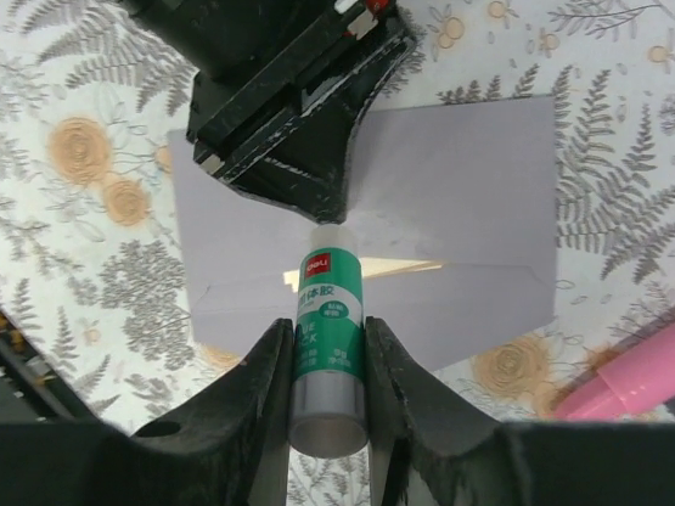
Input: Determine whether point (618, 197) is positioned at a distance of less than 430 millimetres from the camera. Return a boolean.
Output: true
Input: Determine whether point (422, 215) is positioned at a distance of less than 200 millimetres from the camera. Return a boolean.
Output: false
Input: Determine whether point (391, 150) is positioned at a distance of less than 120 millimetres from the camera. Return a boolean.
Output: false
Input: Determine whether point (534, 372) is positioned at a distance of less than 200 millimetres from the camera. Return a boolean.
Output: false
Input: Determine whether point (331, 501) is positioned at a distance of less than 600 millimetres from the camera. Return a boolean.
Output: true
